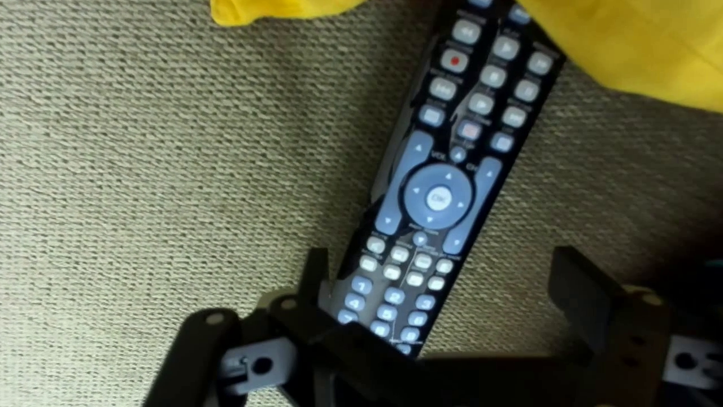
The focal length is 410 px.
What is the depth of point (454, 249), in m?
0.17
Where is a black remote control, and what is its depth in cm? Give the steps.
Position in the image: (417, 248)
Endpoints: (388, 142), (496, 196)
Size in pixels = √((496 - 388)² + (196 - 142)²) = 121 px
Physical size ≈ 4.7 cm
Depth = focal length · physical size / size in pixels = 410 · 4.7 / 121 = 15.9 cm
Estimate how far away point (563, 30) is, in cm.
12.3
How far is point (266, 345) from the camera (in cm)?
11.1
